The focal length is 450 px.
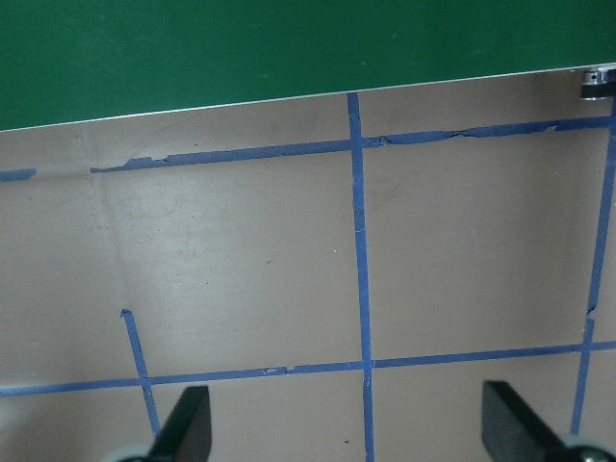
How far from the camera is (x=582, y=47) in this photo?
31.6 centimetres

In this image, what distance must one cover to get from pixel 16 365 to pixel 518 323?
540 millimetres

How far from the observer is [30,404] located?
0.501m

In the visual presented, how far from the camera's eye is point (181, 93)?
0.327m

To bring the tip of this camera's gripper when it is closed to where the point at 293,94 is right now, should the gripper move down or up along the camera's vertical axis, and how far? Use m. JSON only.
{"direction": "up", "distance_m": 0.157}

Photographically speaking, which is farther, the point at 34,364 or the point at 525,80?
the point at 34,364

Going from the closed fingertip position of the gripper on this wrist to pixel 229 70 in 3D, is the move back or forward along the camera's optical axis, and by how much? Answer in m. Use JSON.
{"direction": "forward", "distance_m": 0.163}

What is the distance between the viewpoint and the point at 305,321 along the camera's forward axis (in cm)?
46.8

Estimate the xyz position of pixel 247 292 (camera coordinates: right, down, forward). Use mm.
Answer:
(-64, 62, 457)

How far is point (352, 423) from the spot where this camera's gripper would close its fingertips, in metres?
0.386

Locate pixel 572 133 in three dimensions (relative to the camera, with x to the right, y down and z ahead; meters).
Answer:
(0.239, -0.089, 0.407)

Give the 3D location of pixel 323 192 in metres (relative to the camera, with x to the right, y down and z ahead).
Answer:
(0.013, -0.037, 0.424)

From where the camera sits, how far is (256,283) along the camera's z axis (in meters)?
0.455

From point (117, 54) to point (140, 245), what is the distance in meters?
0.188

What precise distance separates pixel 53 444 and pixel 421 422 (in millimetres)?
427

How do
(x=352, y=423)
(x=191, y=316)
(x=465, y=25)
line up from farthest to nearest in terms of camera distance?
(x=352, y=423), (x=191, y=316), (x=465, y=25)

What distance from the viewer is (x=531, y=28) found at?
31.4 cm

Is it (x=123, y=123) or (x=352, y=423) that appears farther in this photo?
(x=352, y=423)

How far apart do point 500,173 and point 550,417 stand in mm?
296

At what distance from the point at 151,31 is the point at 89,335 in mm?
320

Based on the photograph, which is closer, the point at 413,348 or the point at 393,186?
the point at 393,186

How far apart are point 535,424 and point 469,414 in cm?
43.8

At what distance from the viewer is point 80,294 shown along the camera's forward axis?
45.7cm

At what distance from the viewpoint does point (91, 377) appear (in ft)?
1.607

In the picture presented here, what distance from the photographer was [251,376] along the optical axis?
490 millimetres

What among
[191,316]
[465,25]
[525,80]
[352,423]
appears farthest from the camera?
[352,423]

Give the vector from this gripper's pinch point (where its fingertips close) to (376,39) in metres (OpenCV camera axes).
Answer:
(0.036, -0.193, 0.157)
